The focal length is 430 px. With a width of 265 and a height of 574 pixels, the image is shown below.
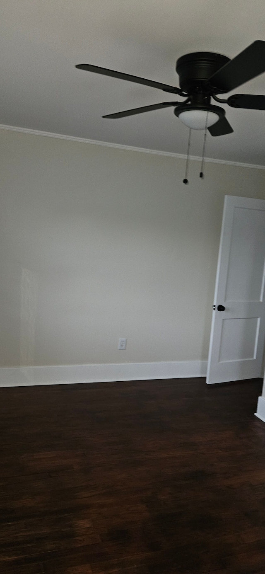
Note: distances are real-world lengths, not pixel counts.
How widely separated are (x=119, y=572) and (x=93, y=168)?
3.15 metres

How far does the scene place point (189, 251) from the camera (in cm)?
442

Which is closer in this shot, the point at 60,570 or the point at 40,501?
the point at 60,570

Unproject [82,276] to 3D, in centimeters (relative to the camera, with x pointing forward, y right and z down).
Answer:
(406, -48, -10)

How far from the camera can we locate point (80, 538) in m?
2.10

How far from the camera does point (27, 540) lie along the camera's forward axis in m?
2.05

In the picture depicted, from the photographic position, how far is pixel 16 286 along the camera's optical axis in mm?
3852

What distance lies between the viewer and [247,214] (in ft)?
14.3

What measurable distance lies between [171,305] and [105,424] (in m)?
1.54

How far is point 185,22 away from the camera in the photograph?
5.56 feet

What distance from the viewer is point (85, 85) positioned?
245 cm

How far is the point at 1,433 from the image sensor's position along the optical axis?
10.0 ft

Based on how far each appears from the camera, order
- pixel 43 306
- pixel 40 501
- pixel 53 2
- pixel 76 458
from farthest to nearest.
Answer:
pixel 43 306
pixel 76 458
pixel 40 501
pixel 53 2

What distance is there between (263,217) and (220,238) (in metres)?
0.51

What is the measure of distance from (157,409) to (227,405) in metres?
0.68

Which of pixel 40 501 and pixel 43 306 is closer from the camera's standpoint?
pixel 40 501

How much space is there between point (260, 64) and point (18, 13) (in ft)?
3.34

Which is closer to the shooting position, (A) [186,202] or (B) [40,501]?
(B) [40,501]

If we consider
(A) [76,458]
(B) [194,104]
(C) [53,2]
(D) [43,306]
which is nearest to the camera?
(C) [53,2]

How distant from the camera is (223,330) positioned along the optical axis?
4.38 meters

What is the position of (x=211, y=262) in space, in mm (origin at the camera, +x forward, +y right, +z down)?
(4547, 841, -256)

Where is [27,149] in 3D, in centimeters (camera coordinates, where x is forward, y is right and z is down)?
(373, -91, -120)

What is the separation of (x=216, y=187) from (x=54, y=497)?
10.8ft
